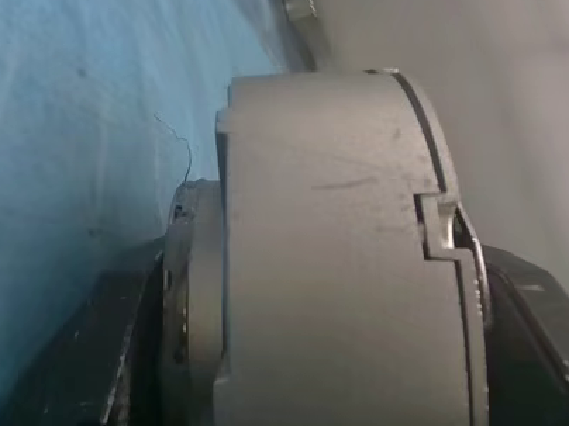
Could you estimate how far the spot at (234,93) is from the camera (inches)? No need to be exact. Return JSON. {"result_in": 3}
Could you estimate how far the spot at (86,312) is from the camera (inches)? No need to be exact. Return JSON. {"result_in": 3}
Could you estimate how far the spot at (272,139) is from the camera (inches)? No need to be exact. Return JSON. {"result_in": 3}
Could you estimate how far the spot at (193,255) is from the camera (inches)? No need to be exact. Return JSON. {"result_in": 3}
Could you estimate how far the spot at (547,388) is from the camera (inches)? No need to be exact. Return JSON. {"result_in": 3}
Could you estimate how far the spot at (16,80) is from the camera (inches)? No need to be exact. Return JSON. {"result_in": 4}
